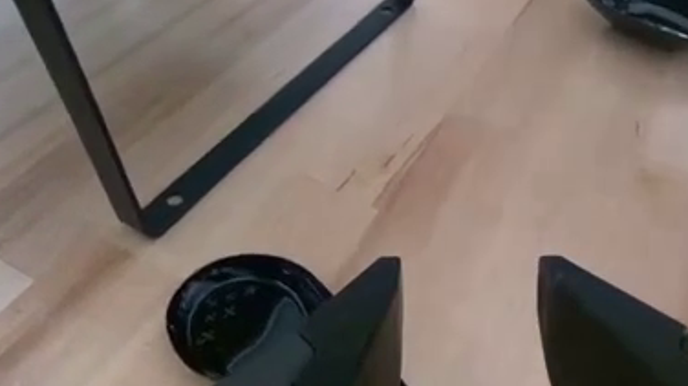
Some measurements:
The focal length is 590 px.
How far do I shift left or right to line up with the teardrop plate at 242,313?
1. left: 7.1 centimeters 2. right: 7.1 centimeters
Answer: 1
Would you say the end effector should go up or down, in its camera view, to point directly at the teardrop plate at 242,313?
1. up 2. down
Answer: 2
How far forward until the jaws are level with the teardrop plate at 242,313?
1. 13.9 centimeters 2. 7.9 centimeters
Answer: 2
